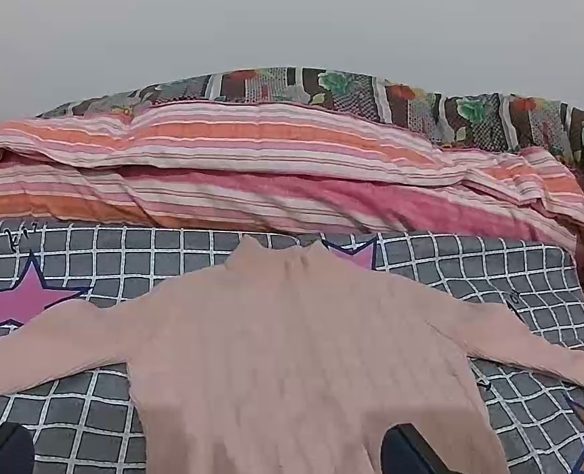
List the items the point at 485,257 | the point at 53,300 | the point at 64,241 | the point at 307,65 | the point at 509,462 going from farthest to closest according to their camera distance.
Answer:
the point at 307,65
the point at 485,257
the point at 64,241
the point at 53,300
the point at 509,462

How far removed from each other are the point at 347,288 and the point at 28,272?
0.460 metres

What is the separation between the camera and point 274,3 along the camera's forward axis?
74.1 centimetres

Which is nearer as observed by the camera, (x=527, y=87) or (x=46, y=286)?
(x=46, y=286)

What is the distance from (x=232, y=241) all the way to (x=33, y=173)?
34.5cm

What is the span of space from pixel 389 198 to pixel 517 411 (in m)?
0.358

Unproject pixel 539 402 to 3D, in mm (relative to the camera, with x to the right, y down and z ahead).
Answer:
(295, 168, 391)

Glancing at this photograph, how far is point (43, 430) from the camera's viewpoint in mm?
293

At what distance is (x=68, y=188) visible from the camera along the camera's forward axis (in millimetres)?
577

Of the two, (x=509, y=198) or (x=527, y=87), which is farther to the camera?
(x=527, y=87)

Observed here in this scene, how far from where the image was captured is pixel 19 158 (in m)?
0.591

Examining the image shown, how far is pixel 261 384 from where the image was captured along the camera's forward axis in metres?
0.384

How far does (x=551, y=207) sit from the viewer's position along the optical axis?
2.141ft

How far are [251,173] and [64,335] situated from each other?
347 millimetres

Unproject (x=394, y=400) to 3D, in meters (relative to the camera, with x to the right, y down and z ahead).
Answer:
(0.106, 0.155, 0.380)

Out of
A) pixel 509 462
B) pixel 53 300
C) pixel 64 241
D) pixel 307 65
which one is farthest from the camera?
pixel 307 65

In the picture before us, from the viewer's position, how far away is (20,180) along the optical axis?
571 millimetres

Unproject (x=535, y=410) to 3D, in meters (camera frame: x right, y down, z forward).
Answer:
(0.283, 0.172, 0.380)

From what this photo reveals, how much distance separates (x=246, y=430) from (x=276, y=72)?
24.59 inches

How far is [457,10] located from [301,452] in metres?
0.869

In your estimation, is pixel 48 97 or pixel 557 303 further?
pixel 48 97

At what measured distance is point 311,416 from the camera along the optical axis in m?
0.353

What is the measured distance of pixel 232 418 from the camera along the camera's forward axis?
33.9 cm
